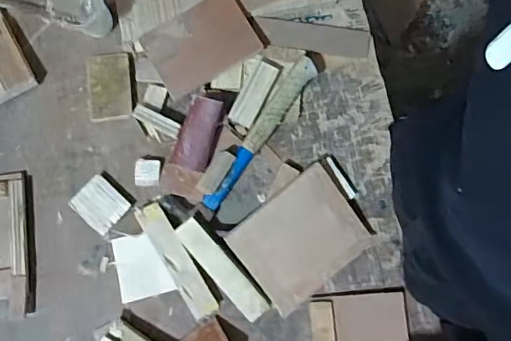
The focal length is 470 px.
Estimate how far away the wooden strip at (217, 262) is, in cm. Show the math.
Opposite edges: (183, 222), (262, 315)
Real size ≈ 15.7 cm
Apparent size = √((262 − 183)² + (315 − 222)²) = 122 px
Depth = focal length × real size ÷ apparent size = 470 × 15.7 ÷ 122 = 60.5 cm
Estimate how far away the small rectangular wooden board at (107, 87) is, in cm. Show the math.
Opposite edges: (110, 53), (110, 121)
Real size ≈ 9.5 cm
Apparent size = 121 − 53 = 68 px
Depth = focal length × real size ÷ apparent size = 470 × 9.5 ÷ 68 = 65.7 cm
